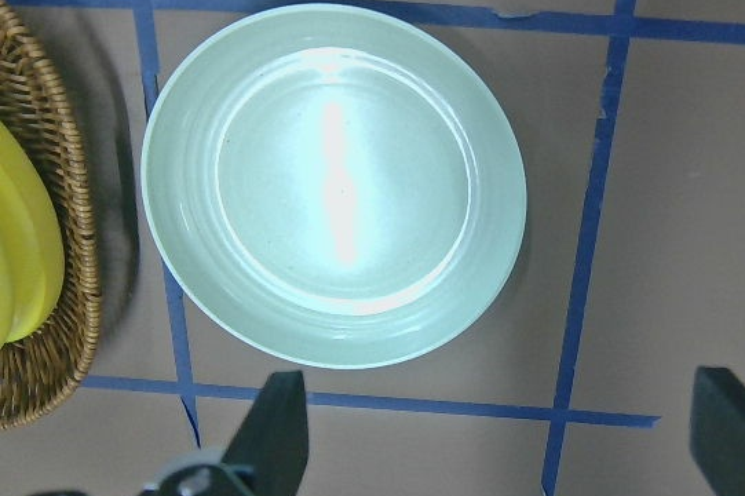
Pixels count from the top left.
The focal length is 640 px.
In the left-right direction, how far is the plate at (335, 182) from the fingers? Round it.
Left by 8 centimeters

To aim at the plate at (335, 182), must I shift up or down in what my camera sees?
Up

